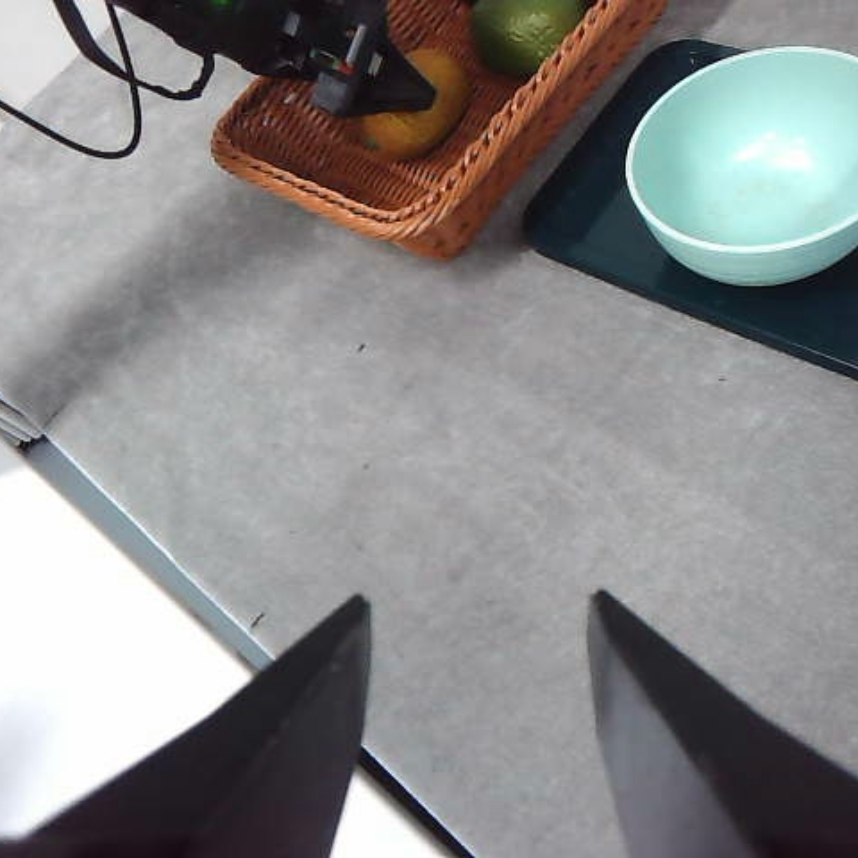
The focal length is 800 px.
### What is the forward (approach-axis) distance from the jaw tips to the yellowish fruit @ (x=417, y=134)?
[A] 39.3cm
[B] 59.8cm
[A]

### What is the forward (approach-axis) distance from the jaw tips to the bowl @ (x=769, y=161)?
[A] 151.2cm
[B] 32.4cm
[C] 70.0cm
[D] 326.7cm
[B]

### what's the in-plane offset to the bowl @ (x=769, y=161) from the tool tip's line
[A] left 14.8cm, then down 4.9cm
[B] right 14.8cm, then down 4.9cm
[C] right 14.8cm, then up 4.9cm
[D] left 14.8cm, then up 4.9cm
[C]

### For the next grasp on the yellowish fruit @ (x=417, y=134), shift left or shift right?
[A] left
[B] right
[A]

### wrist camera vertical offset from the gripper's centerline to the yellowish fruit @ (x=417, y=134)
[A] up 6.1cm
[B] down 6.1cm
[A]

